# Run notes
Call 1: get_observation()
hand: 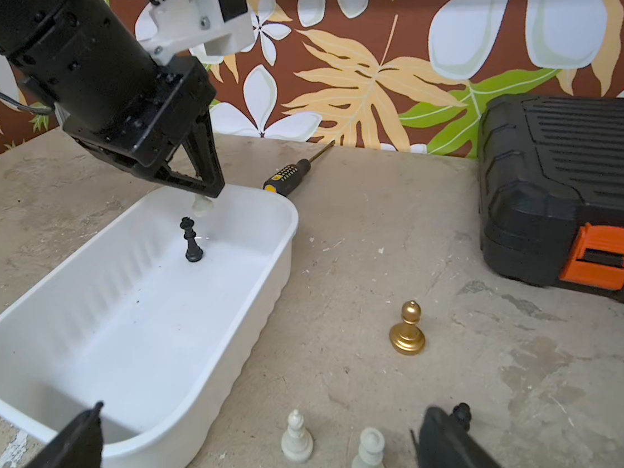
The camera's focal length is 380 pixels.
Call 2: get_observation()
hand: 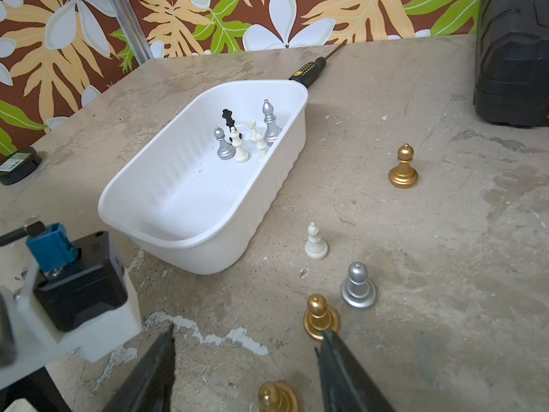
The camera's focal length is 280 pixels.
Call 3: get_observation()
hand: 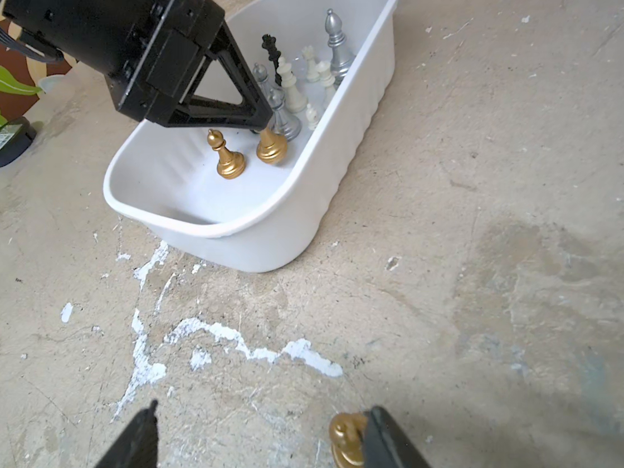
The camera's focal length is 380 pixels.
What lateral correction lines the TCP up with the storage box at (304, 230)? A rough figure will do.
3 cm right
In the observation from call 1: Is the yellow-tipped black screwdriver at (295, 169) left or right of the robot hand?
right
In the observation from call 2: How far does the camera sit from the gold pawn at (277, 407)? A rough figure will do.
17 cm
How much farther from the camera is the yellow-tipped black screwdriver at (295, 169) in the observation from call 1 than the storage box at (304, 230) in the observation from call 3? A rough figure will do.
25 cm
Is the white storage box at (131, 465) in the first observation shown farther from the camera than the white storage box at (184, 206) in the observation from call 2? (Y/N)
N
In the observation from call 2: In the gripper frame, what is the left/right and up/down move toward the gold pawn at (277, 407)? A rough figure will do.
2 cm right and 10 cm down
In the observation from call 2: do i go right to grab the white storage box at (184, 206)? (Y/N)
N
